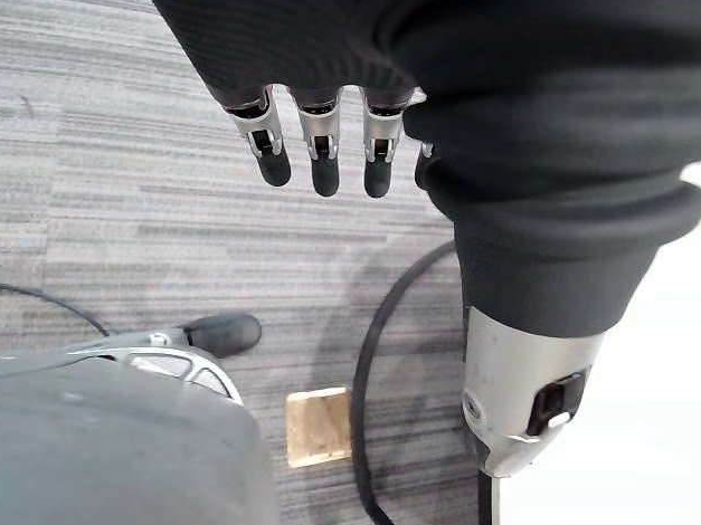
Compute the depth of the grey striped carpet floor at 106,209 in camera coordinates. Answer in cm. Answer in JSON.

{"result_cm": 53}

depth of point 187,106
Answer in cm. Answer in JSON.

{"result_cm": 59}

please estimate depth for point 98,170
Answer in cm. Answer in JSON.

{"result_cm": 54}

